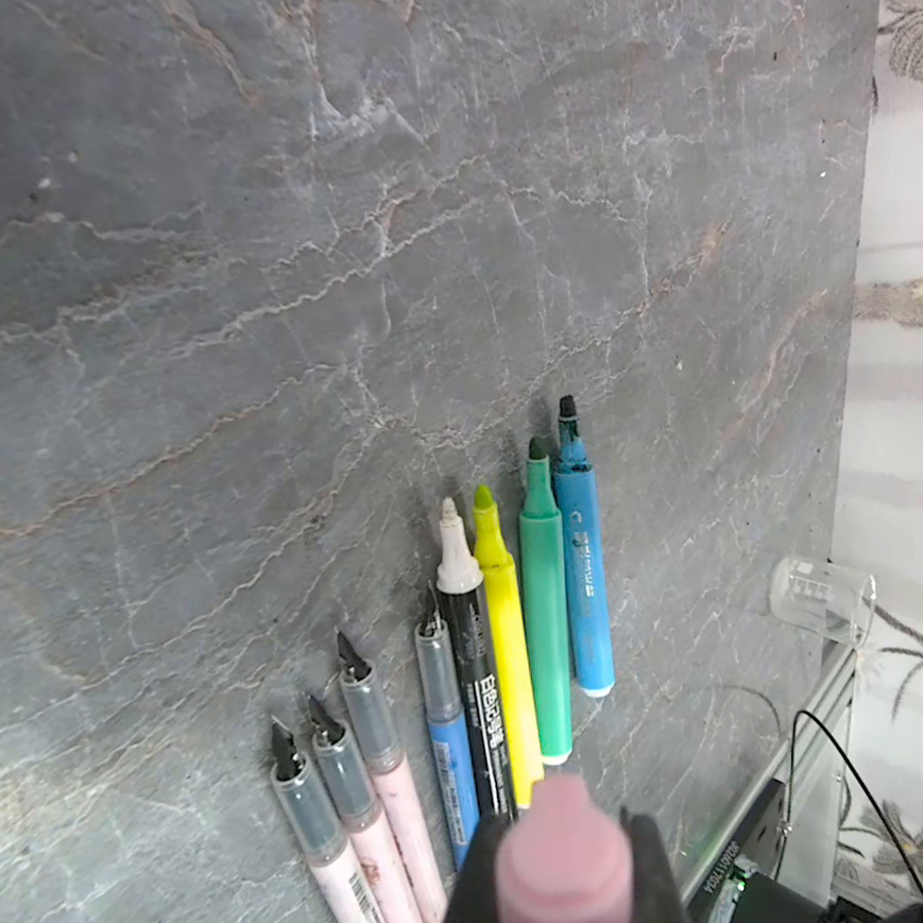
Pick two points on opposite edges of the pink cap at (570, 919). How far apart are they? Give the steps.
Real size ≈ 1.2 cm
Opposite edges: (498, 919), (630, 919)
Size in the image = 630 − 498 = 132 px
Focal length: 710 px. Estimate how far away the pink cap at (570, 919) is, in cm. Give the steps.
Distance = focal length × real size / size in the image = 710 × 1.2 / 132 = 6.5 cm
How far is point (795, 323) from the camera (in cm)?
44.9
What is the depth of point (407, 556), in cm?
21.4
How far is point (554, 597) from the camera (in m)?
0.25
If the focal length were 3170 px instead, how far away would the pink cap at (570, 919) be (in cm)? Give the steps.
Distance = focal length × real size / size in the image = 3170 × 1.2 / 132 = 28.8 cm
